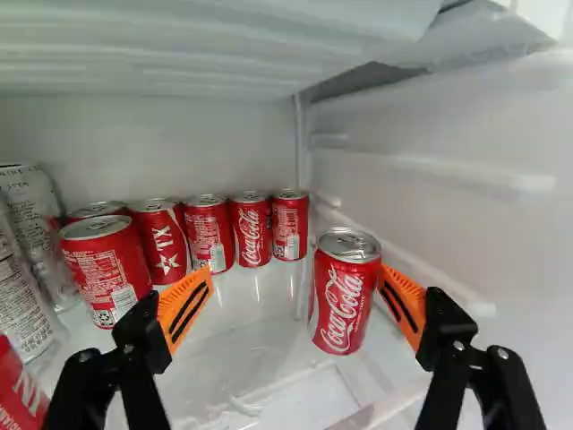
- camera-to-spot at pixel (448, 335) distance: 10.6cm
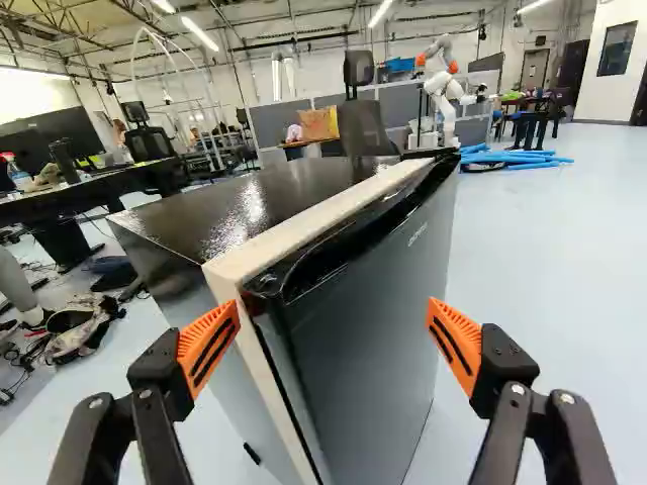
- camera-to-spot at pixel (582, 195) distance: 212.5cm
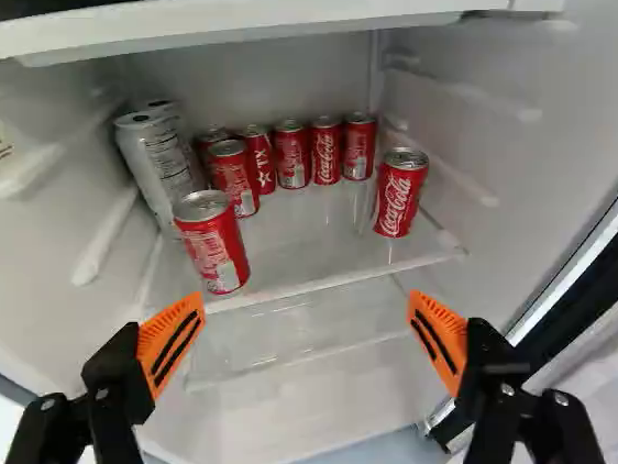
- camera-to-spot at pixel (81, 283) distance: 21.7cm
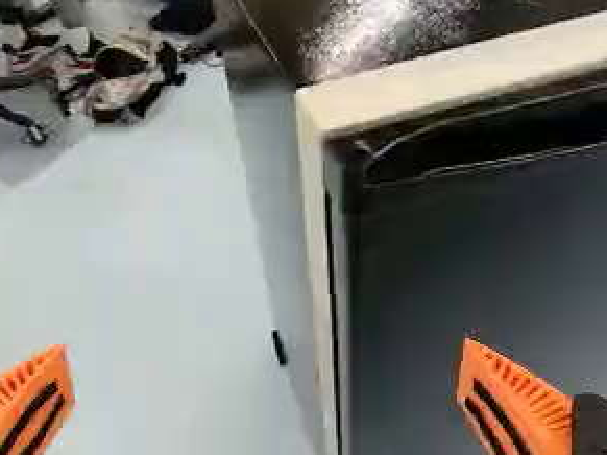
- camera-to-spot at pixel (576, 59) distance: 30.1cm
